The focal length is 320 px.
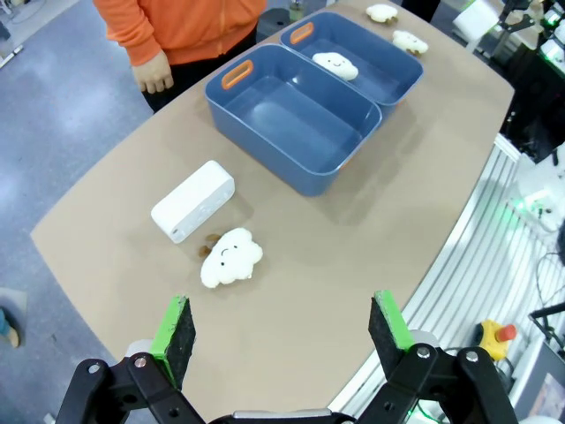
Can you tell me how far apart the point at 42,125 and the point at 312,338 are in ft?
6.866

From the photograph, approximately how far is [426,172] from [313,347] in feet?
1.328

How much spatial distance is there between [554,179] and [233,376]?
3.050 ft

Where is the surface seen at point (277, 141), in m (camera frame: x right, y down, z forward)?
(-0.009, -0.140, 0.588)

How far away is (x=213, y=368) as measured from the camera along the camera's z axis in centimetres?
44.2

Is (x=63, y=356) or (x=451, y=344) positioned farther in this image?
(x=63, y=356)

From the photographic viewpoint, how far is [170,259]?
19.66 inches

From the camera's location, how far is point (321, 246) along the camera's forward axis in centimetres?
52.9

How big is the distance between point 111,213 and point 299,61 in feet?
1.489

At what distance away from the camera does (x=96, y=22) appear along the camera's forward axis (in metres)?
1.996

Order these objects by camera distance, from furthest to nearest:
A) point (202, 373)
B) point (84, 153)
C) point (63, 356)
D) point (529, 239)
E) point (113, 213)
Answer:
point (84, 153) → point (63, 356) → point (529, 239) → point (113, 213) → point (202, 373)

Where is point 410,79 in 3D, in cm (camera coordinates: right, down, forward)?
(29.2, -31.2, 64.2)

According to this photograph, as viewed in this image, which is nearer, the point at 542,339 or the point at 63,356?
the point at 542,339

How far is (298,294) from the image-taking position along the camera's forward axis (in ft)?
1.628

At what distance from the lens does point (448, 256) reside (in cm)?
69.9

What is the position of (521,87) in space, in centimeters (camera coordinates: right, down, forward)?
(146.7, -79.6, 145.6)

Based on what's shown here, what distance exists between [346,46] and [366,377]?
2.475 ft

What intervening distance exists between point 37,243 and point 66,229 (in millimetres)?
75

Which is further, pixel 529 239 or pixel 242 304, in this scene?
pixel 529 239

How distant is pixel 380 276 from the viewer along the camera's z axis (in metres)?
0.518

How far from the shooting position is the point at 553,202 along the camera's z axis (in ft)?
2.274

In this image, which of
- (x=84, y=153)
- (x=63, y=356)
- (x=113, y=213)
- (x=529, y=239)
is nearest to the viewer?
(x=113, y=213)

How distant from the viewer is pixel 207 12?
0.595 m
